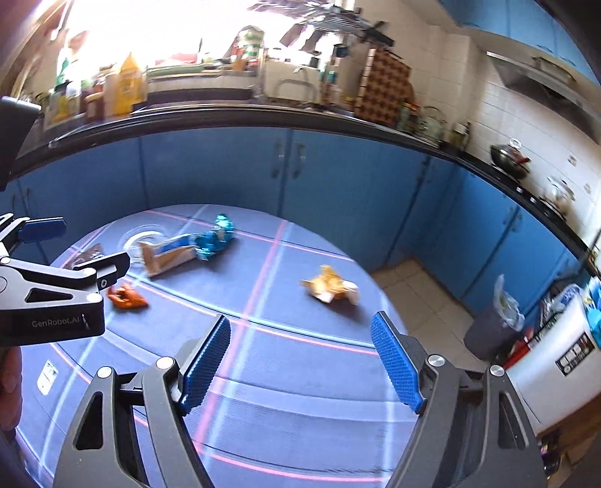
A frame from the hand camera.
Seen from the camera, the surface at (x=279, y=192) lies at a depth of 25.4 inches.
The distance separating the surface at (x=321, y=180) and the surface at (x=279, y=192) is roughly 5.7 inches.
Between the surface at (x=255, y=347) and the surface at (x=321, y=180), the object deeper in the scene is the surface at (x=321, y=180).
